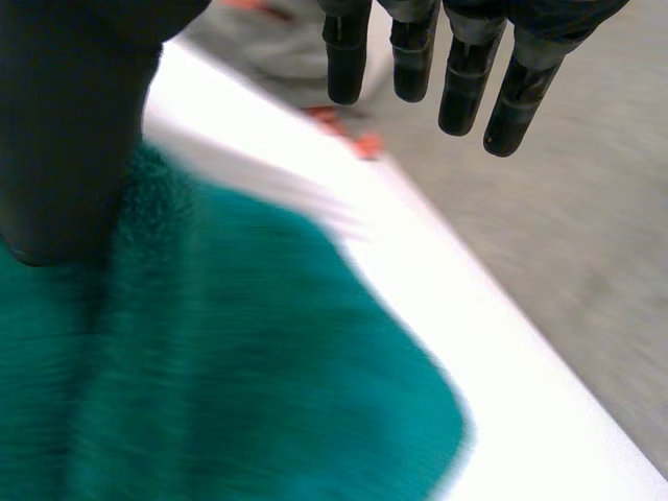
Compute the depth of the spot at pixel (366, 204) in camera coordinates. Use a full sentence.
The camera is separated from the spot at pixel (366, 204) by 53.0 cm.
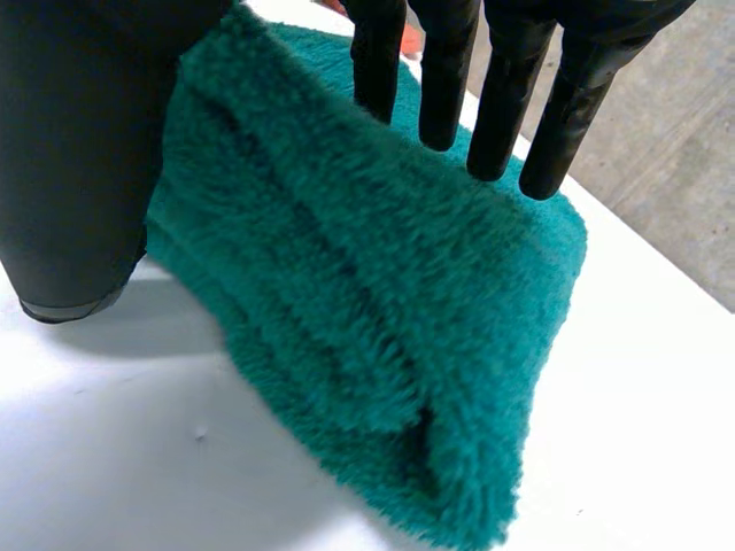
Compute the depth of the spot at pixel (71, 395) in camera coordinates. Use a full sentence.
The camera is separated from the spot at pixel (71, 395) by 9.0 cm.
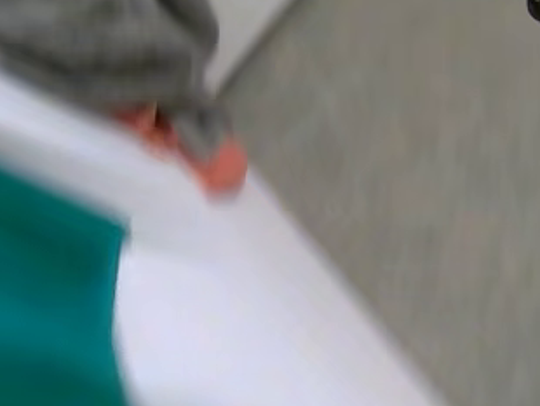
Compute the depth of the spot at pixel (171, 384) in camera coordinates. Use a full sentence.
The camera is separated from the spot at pixel (171, 384) by 36.0 cm.
